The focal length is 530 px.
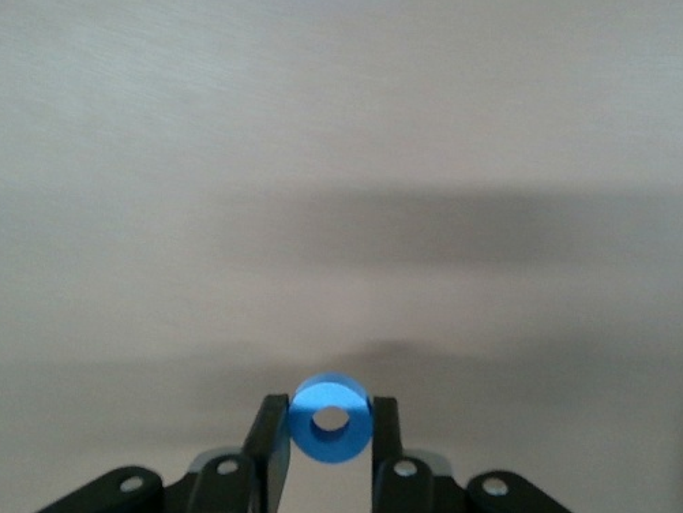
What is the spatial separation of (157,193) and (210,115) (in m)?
0.04

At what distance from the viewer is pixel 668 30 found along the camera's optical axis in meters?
0.19

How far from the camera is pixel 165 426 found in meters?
0.22

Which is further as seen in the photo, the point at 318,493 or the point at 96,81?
the point at 318,493

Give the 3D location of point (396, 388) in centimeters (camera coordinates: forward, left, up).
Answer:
(21.7, -2.2, -5.4)

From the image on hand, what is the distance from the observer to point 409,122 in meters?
0.20

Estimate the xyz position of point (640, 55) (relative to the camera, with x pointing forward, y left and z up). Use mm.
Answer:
(188, -112, 75)

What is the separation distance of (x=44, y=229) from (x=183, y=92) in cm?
7.5

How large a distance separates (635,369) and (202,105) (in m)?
0.20

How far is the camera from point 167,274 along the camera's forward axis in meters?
0.21

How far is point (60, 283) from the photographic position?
0.21 metres

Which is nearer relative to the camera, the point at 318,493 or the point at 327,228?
the point at 327,228

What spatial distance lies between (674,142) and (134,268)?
0.702ft

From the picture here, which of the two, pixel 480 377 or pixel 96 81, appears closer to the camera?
pixel 96 81

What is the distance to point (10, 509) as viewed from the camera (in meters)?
0.23

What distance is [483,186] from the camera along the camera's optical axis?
19.9cm

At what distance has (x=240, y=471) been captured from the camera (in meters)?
0.12

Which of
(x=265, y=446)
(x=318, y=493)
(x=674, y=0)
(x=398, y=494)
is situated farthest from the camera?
(x=318, y=493)

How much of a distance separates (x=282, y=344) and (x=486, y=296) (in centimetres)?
8.3

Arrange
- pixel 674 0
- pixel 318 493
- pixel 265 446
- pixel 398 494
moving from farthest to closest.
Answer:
1. pixel 318 493
2. pixel 674 0
3. pixel 265 446
4. pixel 398 494

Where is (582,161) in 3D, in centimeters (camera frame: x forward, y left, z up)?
(19.6, -9.3, 3.6)

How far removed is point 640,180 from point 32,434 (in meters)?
0.26

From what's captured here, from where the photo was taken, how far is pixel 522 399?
0.22 metres
